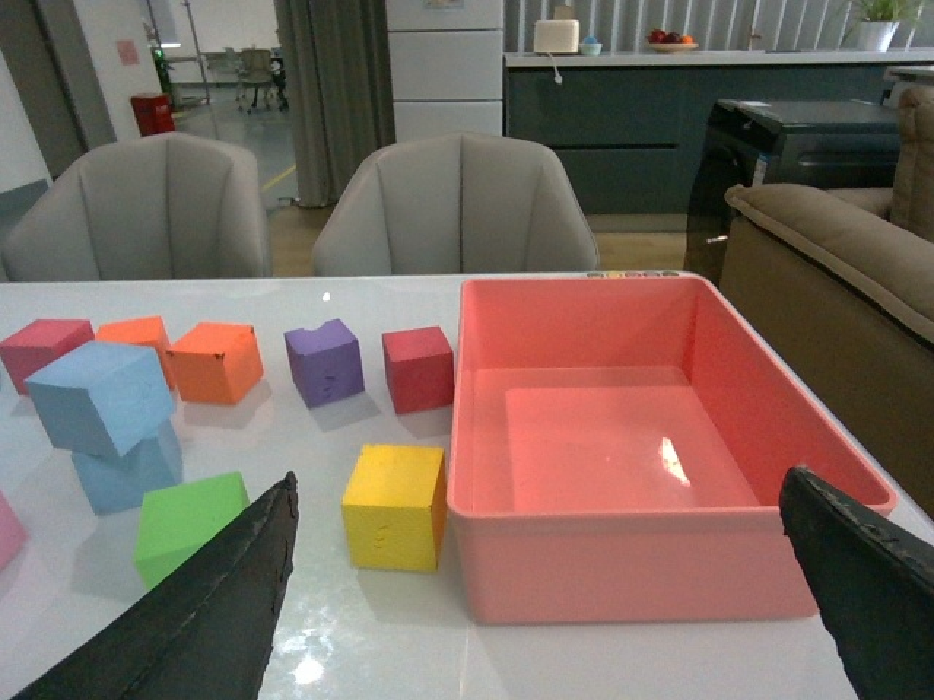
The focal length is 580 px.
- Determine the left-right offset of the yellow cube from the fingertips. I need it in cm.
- left 5.7 cm
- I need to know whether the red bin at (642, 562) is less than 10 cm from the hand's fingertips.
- no
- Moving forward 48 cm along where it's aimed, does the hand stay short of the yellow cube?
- no
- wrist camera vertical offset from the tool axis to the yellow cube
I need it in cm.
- down 20.2 cm
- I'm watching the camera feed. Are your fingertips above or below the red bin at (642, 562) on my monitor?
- above
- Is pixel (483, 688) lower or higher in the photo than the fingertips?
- lower
